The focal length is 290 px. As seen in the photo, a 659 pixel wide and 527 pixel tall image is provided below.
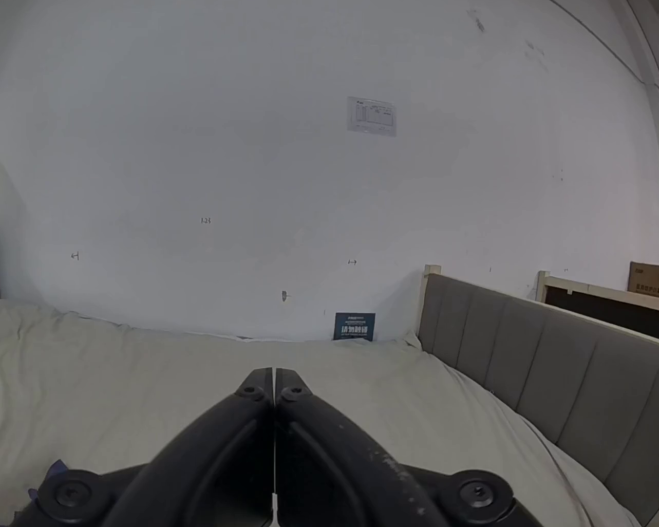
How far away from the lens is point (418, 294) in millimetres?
1289

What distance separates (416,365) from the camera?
956mm

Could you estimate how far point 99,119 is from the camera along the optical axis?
3.028 ft

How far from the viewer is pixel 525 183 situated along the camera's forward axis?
1.367m

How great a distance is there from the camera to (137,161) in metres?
0.993

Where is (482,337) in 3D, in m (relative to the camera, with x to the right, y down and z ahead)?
(0.458, 0.220, 0.784)

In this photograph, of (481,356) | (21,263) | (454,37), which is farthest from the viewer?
(454,37)

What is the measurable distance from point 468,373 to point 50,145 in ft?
6.502

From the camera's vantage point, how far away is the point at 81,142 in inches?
36.09

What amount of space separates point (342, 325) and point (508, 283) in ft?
3.065

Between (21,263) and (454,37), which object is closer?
(21,263)

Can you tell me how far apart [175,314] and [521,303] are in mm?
1222

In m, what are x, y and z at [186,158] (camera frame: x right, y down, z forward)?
(-0.577, -0.431, 1.037)

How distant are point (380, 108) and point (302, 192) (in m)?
0.533

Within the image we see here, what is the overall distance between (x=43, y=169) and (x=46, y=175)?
47 mm

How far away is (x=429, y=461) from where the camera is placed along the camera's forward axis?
48.8 centimetres

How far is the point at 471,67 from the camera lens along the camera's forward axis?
4.088ft

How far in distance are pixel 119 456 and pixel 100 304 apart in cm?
92.8

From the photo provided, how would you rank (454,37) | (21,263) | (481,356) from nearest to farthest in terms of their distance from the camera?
(481,356) < (21,263) < (454,37)

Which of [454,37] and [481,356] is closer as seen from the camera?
[481,356]

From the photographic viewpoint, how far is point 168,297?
42.44 inches

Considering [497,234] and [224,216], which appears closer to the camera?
[224,216]

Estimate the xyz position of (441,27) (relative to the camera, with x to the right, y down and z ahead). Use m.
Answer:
(0.683, -1.256, 1.193)
